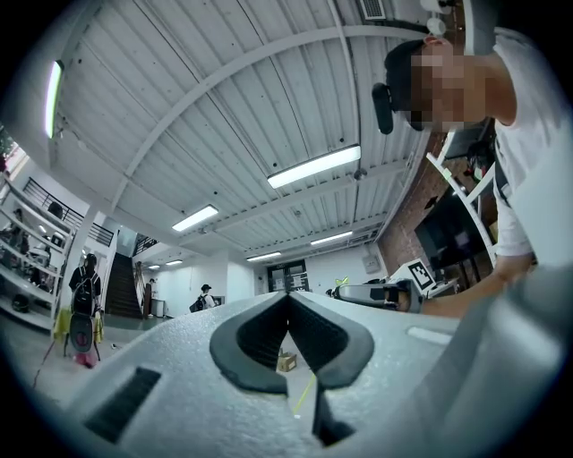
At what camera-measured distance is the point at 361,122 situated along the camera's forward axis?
1.457 meters

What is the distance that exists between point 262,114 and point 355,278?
5267 mm

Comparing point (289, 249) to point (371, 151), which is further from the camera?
point (289, 249)

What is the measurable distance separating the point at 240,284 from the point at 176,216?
2856 millimetres

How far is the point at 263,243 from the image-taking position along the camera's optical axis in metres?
4.479

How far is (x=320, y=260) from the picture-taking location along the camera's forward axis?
497.7cm

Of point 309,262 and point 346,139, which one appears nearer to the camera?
point 346,139

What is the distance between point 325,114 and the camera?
136.9 centimetres

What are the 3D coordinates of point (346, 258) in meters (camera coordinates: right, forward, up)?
(2.256, 4.773, -1.178)

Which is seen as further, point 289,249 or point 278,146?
point 289,249

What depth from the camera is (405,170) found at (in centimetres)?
195.4

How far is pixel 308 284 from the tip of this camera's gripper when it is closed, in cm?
501.9

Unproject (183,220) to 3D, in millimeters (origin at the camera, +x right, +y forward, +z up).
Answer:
(-1844, 2086, 114)

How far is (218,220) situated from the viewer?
2995mm

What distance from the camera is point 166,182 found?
1.804 m

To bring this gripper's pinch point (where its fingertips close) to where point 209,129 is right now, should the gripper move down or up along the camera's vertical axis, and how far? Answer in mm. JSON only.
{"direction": "up", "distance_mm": 1262}

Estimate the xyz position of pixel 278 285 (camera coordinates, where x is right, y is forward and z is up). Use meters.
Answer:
(-0.301, 4.840, -2.225)

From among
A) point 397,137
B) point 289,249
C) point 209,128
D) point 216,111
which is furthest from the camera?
point 289,249

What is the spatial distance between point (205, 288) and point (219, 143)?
3.376 metres

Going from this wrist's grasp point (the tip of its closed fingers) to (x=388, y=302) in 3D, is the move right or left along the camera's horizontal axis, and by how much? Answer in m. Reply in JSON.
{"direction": "right", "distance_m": 0.155}

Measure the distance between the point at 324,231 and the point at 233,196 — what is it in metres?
2.912

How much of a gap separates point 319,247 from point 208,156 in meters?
4.243

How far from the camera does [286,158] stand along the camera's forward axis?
189.0 cm

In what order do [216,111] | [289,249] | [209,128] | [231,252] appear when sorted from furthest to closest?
[289,249], [231,252], [209,128], [216,111]

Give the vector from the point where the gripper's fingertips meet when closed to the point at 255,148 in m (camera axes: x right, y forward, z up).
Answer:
(-0.438, 1.574, 1.141)

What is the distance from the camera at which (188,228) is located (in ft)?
10.167

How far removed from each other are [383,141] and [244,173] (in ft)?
7.600
